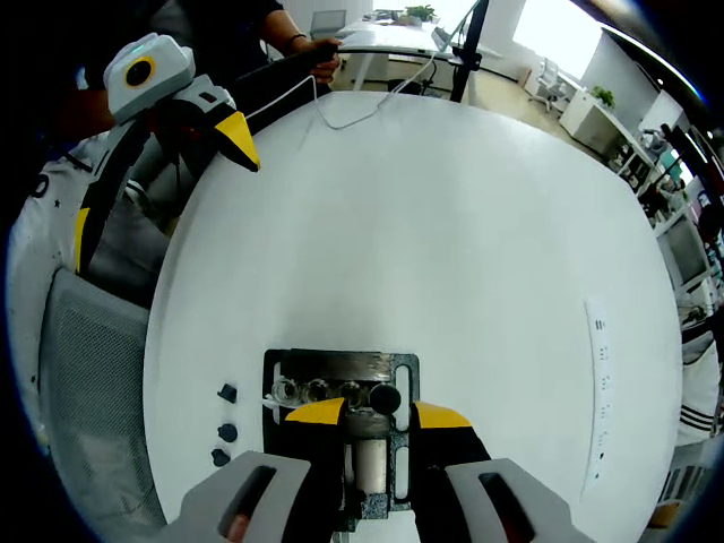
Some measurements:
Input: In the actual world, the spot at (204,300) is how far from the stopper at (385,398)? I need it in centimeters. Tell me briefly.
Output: The distance from the spot at (204,300) to the stopper at (385,398) is 21.2 cm.
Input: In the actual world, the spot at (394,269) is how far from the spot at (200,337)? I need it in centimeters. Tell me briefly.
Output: The distance from the spot at (394,269) to the spot at (200,337) is 21.4 cm.
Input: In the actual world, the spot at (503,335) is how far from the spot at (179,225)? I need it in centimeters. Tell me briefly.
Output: The distance from the spot at (503,335) to the spot at (179,225) is 42.6 cm.
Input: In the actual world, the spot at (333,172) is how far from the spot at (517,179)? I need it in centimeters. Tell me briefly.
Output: The distance from the spot at (333,172) to the spot at (517,179) is 28.4 cm.
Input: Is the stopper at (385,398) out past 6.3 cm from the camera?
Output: Yes
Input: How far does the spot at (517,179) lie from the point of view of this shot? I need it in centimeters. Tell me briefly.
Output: The z-distance from the camera to the spot at (517,179) is 30.5 cm.
